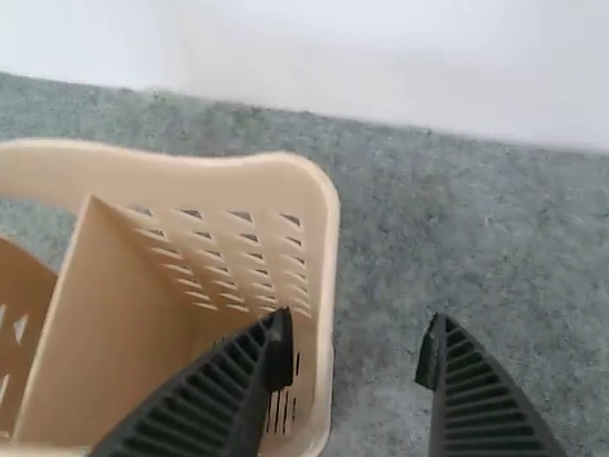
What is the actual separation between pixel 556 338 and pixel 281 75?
0.715ft

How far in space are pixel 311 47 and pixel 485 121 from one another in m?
0.116

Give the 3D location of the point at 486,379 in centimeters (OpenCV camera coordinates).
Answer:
(3.6, 3.0, 10.0)

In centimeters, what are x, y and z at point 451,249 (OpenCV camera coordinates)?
(8.2, 1.2, 28.0)

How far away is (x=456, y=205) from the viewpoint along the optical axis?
0.291 meters

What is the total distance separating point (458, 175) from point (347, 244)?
0.261 feet

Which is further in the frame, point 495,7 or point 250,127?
point 250,127

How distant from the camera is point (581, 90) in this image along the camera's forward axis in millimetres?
283

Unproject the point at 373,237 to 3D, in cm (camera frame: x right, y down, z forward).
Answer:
(4.0, 0.5, 28.7)

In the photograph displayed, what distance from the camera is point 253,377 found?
0.339ft

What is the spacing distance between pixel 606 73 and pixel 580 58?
1.9cm

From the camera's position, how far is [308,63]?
1.007ft

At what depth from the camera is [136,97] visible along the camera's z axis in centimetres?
34.1

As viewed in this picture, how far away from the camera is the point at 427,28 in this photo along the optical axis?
0.885 ft

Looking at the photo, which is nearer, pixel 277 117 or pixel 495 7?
pixel 495 7

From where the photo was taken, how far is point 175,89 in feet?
1.135

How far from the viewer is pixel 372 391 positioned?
0.826 ft

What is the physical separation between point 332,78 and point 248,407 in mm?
252

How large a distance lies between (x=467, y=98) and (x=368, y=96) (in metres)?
0.060

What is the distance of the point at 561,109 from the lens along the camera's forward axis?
0.299 m
